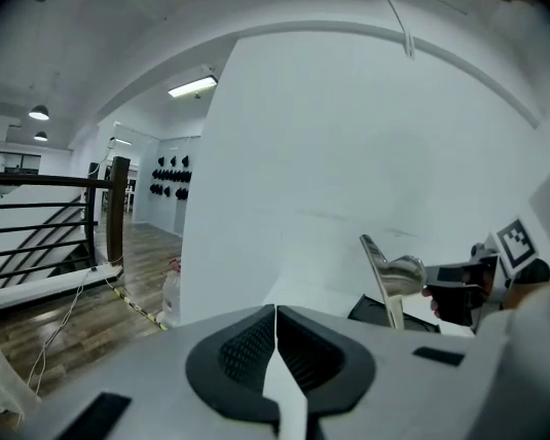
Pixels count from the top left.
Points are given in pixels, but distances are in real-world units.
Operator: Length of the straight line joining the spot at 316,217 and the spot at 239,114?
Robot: around 0.622 meters
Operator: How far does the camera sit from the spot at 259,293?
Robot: around 0.662 meters
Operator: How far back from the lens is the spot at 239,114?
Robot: around 0.685 meters
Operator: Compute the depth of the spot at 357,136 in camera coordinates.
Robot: around 0.544 meters
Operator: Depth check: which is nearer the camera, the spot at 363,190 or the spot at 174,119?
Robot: the spot at 363,190
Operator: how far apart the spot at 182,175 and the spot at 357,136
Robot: around 3.700 meters
